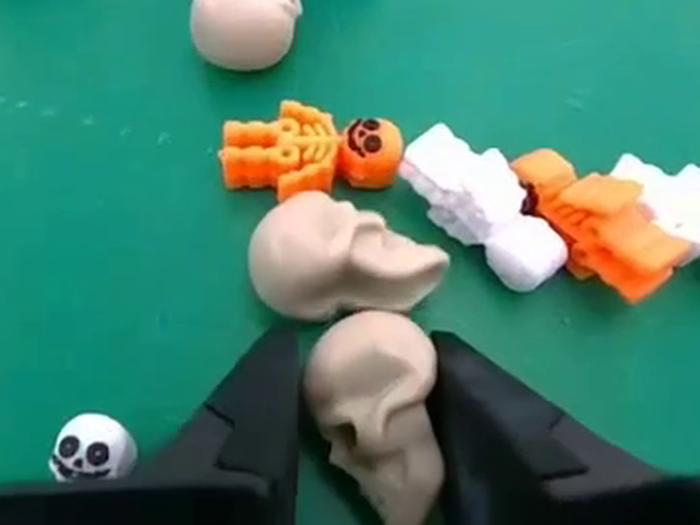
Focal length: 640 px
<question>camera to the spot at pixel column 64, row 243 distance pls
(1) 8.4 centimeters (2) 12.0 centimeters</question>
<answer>(2)</answer>
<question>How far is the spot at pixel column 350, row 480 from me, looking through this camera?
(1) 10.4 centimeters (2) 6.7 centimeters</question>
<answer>(1)</answer>
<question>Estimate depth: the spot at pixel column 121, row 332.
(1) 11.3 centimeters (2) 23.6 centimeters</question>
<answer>(1)</answer>
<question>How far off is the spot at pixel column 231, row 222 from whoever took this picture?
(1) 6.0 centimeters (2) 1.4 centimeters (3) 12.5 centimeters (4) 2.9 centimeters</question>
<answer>(3)</answer>
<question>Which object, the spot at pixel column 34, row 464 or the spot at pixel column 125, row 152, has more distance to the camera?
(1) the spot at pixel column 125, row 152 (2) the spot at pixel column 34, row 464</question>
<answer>(1)</answer>
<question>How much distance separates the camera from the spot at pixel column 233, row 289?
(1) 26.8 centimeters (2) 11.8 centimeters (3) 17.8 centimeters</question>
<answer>(2)</answer>
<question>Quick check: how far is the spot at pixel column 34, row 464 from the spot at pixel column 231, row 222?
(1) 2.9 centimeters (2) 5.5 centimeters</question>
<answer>(2)</answer>
